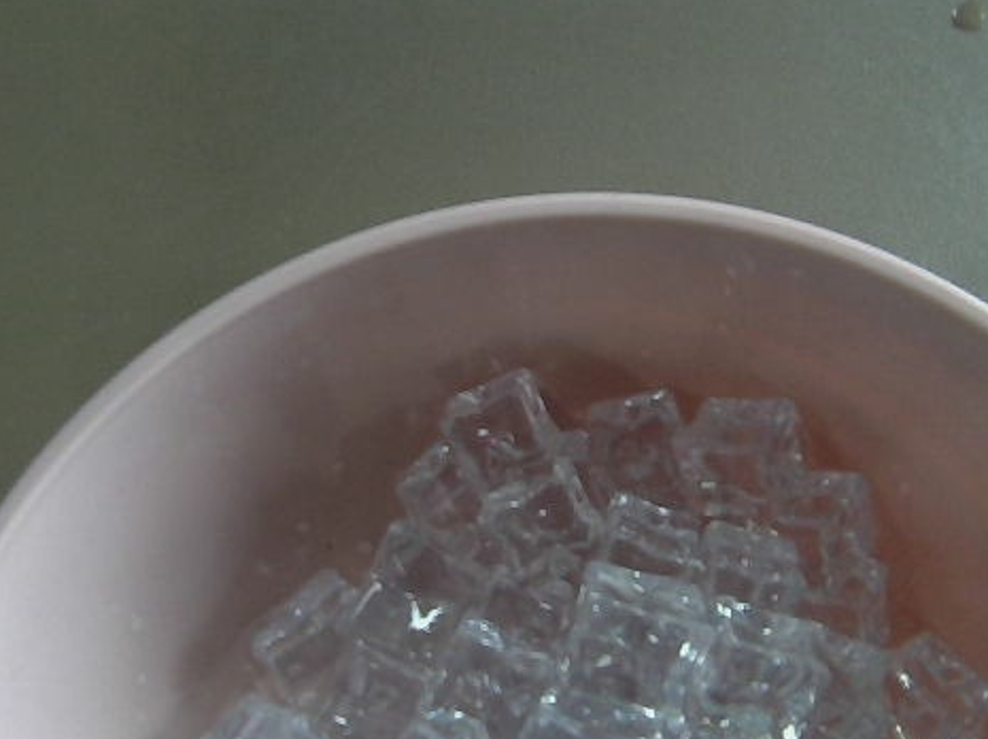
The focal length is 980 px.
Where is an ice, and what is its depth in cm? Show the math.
Location: (298, 646)
Edges: (279, 695), (324, 569)
Size in the image = √((324 − 279)² + (695 − 569)²) = 134 px
Actual size ≈ 2.6 cm
Distance = focal length × actual size ÷ size in the image = 980 × 2.6 ÷ 134 = 19.0 cm
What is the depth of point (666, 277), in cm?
15.6
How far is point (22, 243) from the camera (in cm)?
24.2
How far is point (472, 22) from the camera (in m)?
0.242
